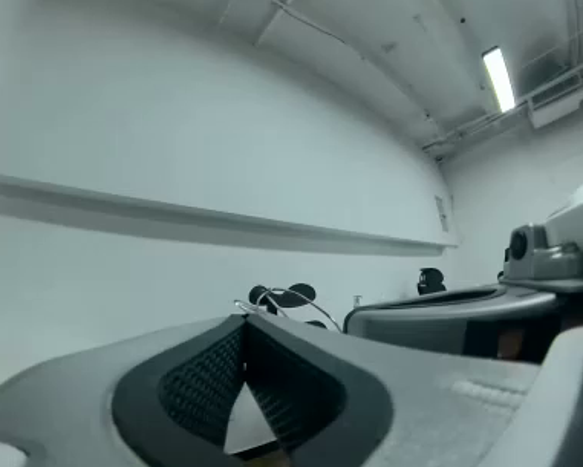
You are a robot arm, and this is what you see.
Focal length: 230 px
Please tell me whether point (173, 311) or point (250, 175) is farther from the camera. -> point (250, 175)
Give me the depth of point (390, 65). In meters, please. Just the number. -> 2.26
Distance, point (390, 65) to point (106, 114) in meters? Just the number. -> 2.93
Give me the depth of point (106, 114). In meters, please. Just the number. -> 0.82
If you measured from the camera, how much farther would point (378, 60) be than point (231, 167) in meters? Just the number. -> 0.95
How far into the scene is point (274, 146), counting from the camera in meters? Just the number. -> 1.48
